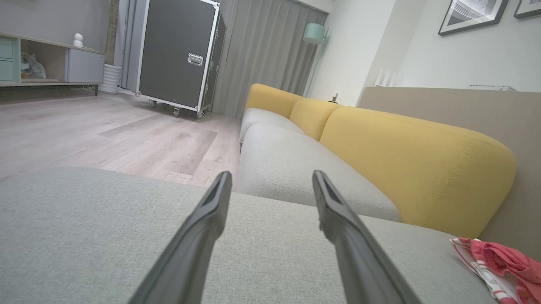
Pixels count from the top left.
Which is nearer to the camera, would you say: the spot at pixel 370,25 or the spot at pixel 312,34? The spot at pixel 370,25
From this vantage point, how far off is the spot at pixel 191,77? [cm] Roughly 233 cm
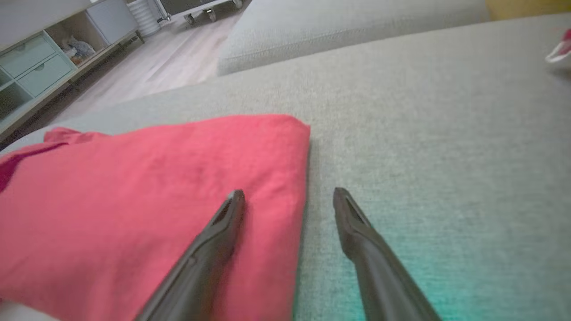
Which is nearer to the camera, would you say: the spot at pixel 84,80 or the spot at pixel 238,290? The spot at pixel 238,290
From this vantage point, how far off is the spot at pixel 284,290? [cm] Roughly 9 cm
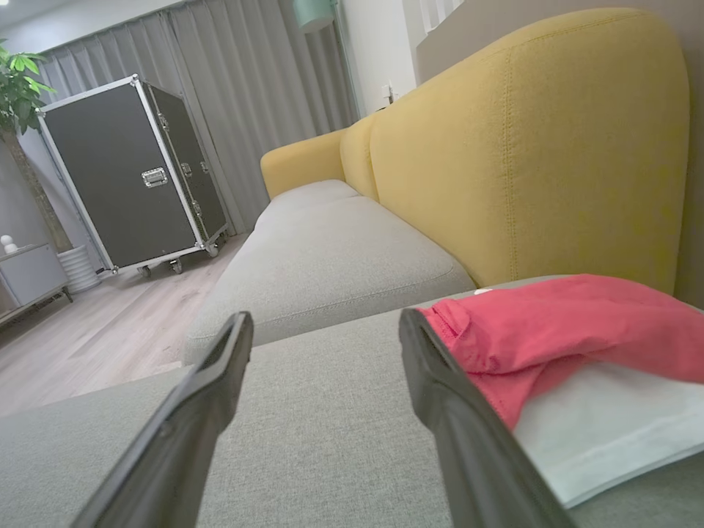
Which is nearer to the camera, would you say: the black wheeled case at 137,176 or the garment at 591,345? The garment
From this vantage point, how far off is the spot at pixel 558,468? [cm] Roughly 19 cm
